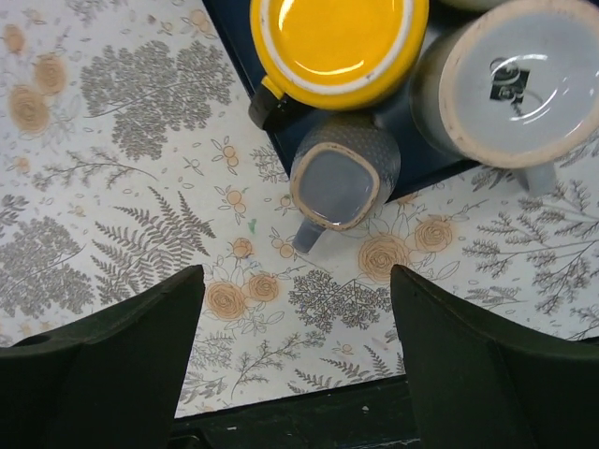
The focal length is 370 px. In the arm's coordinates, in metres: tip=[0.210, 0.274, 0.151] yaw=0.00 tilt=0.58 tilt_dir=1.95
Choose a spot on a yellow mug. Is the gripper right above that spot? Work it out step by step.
Yellow mug: pixel (335, 55)
Where the gripper would land: (321, 233)
Offset right in the picture ~ 0.005 m
Offset up in the picture ~ 0.087 m
Picture right, in the arm's axes = (cos(yaw), sin(yaw)) = (cos(0.00), sin(0.00)) = (1.000, 0.000)
Picture up, in the arm's axes = (-sin(yaw), cos(yaw)) = (0.000, 1.000)
Move = offset right * picture right + offset up * picture up = 0.005 * (1.000, 0.000) + 0.087 * (0.000, 1.000) = (0.005, 0.087) m
New position = tip + move = (0.210, 0.274) + (0.005, 0.087) = (0.215, 0.361) m
Length of the move = sqrt(0.005**2 + 0.087**2) = 0.087 m
Lined up (within 0.02 m)? 0.087 >= 0.02, so no
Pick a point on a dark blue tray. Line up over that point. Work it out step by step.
Dark blue tray: pixel (425, 166)
Where the gripper would land: (321, 233)
Offset right in the picture ~ 0.057 m
Offset up in the picture ~ 0.024 m
Picture right, in the arm's axes = (cos(yaw), sin(yaw)) = (cos(0.00), sin(0.00)) = (1.000, 0.000)
Picture up, in the arm's axes = (-sin(yaw), cos(yaw)) = (0.000, 1.000)
Move = offset right * picture right + offset up * picture up = 0.057 * (1.000, 0.000) + 0.024 * (0.000, 1.000) = (0.057, 0.024) m
New position = tip + move = (0.210, 0.274) + (0.057, 0.024) = (0.267, 0.298) m
Length of the move = sqrt(0.057**2 + 0.024**2) = 0.062 m
Lined up before moving (within 0.02 m)? 0.062 >= 0.02, so no
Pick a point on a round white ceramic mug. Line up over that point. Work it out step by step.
Round white ceramic mug: pixel (504, 94)
Where the gripper would land: (321, 233)
Offset right in the picture ~ 0.078 m
Offset up in the picture ~ 0.070 m
Picture right, in the arm's axes = (cos(yaw), sin(yaw)) = (cos(0.00), sin(0.00)) = (1.000, 0.000)
Picture up, in the arm's axes = (-sin(yaw), cos(yaw)) = (0.000, 1.000)
Move = offset right * picture right + offset up * picture up = 0.078 * (1.000, 0.000) + 0.070 * (0.000, 1.000) = (0.078, 0.070) m
New position = tip + move = (0.210, 0.274) + (0.078, 0.070) = (0.288, 0.344) m
Length of the move = sqrt(0.078**2 + 0.070**2) = 0.105 m
Lined up before moving (within 0.02 m)? 0.105 >= 0.02, so no
